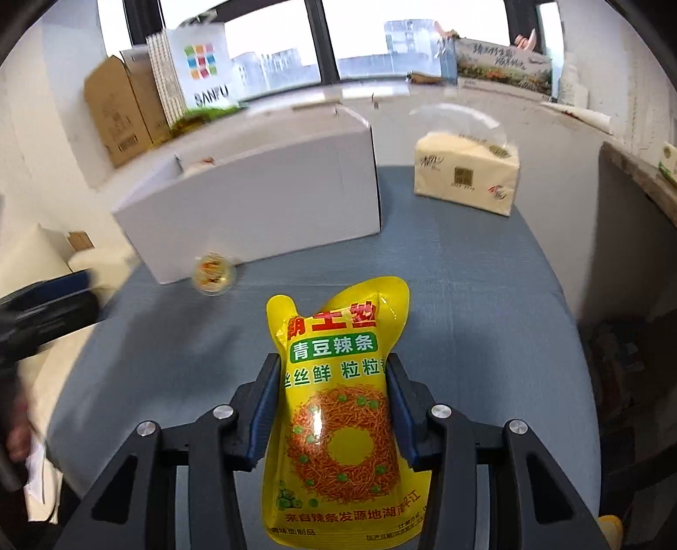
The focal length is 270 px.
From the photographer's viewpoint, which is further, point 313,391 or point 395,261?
point 395,261

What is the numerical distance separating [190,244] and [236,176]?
3.81 inches

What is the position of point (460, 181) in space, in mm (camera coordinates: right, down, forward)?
(151, -118, 293)

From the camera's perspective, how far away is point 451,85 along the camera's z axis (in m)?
0.542

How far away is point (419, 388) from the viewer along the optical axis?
9.2 centimetres

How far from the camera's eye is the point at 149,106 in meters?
0.546

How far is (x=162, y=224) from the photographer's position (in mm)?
238

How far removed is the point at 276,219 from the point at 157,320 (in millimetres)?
175

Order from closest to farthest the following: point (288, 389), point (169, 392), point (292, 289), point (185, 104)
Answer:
point (288, 389) < point (169, 392) < point (292, 289) < point (185, 104)

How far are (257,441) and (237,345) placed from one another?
15.6cm

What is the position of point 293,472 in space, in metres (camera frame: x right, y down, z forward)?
(-0.016, 0.070, 0.076)

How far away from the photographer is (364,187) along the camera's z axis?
25.2 cm

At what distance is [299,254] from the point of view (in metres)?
0.286

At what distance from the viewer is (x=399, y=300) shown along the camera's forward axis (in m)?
0.129

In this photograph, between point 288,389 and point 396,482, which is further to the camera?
point 288,389

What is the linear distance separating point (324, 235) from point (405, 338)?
14.3 cm

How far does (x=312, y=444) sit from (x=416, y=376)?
0.111m

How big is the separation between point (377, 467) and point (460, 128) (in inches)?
13.83

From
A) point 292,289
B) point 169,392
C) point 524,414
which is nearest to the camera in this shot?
point 524,414

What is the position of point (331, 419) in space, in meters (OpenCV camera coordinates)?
(-0.002, 0.052, 0.086)

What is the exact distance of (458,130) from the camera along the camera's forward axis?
0.282m

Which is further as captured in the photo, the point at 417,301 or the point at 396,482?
the point at 417,301

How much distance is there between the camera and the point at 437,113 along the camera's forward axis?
0.276 metres
